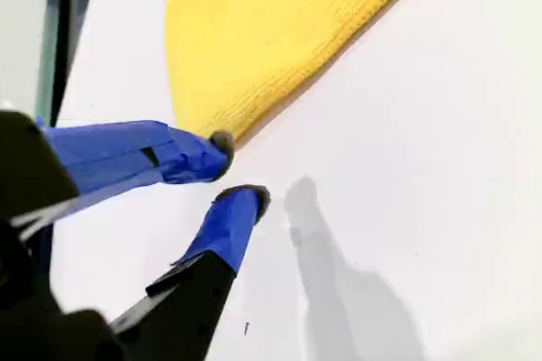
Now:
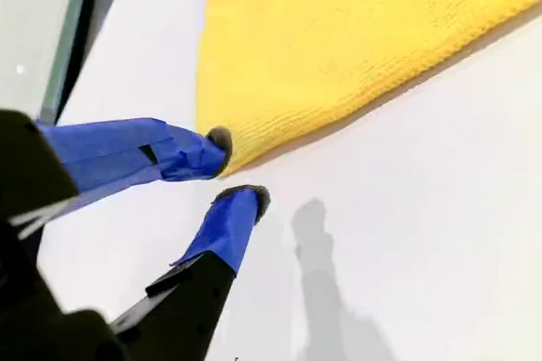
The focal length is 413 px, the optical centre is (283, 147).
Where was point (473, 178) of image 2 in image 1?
[458, 94]
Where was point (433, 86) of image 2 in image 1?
[403, 12]
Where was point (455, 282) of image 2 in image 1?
[456, 205]
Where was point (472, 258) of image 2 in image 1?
[470, 177]
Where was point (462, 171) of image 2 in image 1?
[446, 91]
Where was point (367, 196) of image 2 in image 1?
[355, 141]
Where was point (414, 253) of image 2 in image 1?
[411, 186]
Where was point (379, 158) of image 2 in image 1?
[361, 99]
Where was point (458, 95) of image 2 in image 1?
[429, 15]
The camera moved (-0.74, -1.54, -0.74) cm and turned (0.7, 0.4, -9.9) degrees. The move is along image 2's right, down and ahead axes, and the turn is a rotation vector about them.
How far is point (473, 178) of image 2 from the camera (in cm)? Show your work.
Match in image 1: (458, 94)
Lens distortion: small
Corrected for the turn = (458, 94) rotated by (-0.7, -0.4, 9.9) degrees = (460, 130)
Shift in y = 130 − 178 = -48 px
Pixels from centre = 130 − 147 = -17 px
Depth = (focal length × move down − pixels from centre × move ahead) / shift = (413 × (-1.54) − (-17) × (-0.74)) / (-48) = (-636.02 − 12.58) / (-48) = -648.6 / (-48) = 13.5 cm
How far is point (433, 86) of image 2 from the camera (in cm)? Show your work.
Match in image 1: (403, 12)
Lens distortion: small
Corrected for the turn = (403, 12) rotated by (-0.7, -0.4, 9.9) degrees = (420, 40)
Shift in y = 40 − 86 = -46 px
Pixels from centre = 40 − 147 = -107 px
Depth = (focal length × move down − pixels from centre × move ahead) / shift = (413 × (-1.54) − (-107) × (-0.74)) / (-46) = (-636.02 − 79.18) / (-46) = -715.2 / (-46) = 15.5 cm
